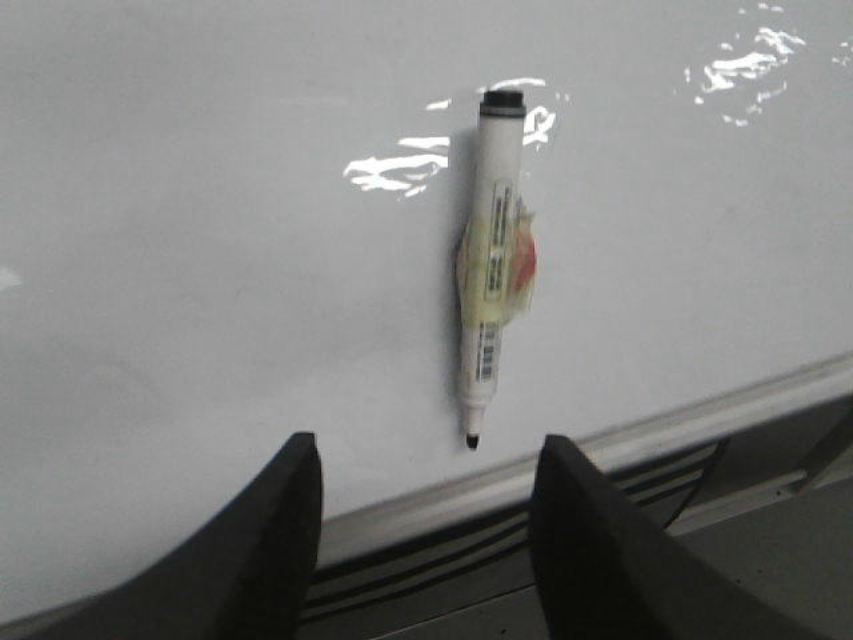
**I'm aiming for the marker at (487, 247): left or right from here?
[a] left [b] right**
b

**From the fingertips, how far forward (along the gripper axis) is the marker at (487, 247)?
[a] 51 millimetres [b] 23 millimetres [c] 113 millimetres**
c

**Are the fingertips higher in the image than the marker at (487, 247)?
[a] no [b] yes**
a

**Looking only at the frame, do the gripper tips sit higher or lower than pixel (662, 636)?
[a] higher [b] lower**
a

